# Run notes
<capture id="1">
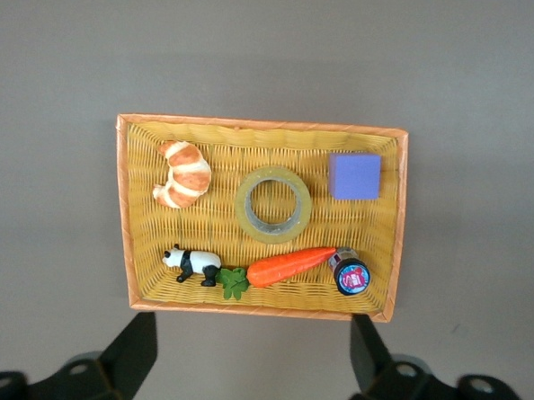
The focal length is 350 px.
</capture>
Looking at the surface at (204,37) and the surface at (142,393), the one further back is the surface at (142,393).
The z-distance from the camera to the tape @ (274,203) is 551 mm.
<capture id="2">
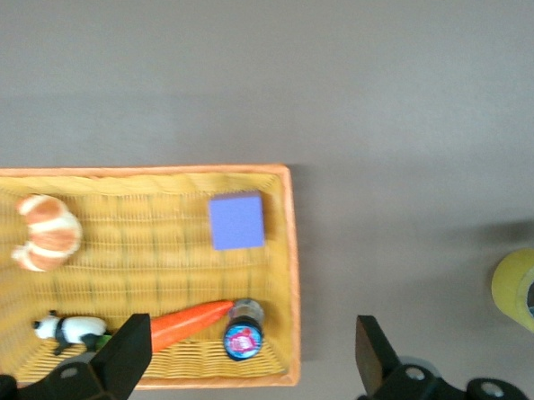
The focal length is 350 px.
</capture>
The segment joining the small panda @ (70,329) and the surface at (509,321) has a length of 627 mm.
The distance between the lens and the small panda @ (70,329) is 461 mm.
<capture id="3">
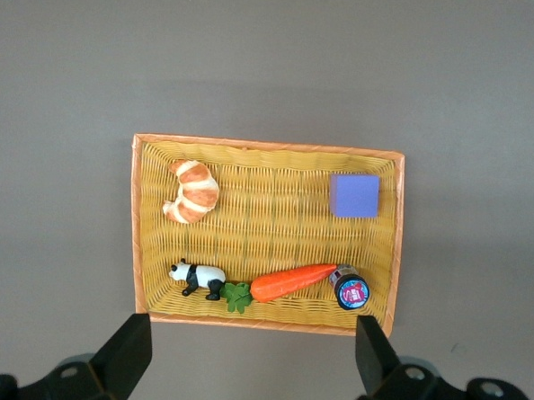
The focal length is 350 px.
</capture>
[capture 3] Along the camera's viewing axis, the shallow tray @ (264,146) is 506 mm out.
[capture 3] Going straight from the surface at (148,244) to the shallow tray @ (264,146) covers 235 mm.
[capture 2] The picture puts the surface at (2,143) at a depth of 466 mm.
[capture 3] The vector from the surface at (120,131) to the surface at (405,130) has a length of 463 mm.
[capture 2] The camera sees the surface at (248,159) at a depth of 474 mm.
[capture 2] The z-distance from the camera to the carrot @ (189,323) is 469 mm.
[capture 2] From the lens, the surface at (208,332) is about 494 mm away.
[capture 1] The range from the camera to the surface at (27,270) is 585 mm.
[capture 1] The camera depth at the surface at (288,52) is 514 mm.
